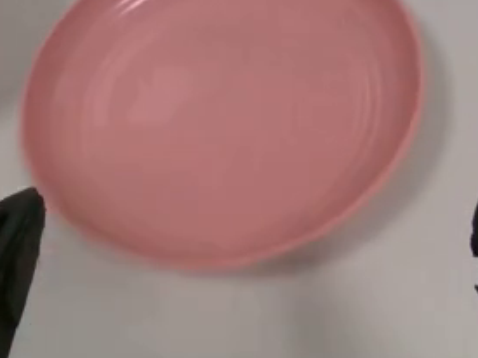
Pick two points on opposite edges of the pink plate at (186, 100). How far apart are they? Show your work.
Physical size ≈ 16.5 cm
Edges: (25, 100), (421, 100)
Apparent size = 421 − 25 = 396 px
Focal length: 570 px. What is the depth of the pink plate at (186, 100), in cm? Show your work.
Depth = focal length × physical size ÷ apparent size = 570 × 16.5 ÷ 396 = 23.8 cm
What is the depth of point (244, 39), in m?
0.25
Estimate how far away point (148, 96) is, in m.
0.26
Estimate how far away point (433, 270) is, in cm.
19.9
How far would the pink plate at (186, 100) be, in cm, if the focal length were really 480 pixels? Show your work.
Depth = focal length × physical size ÷ apparent size = 480 × 16.5 ÷ 396 = 20.0 cm
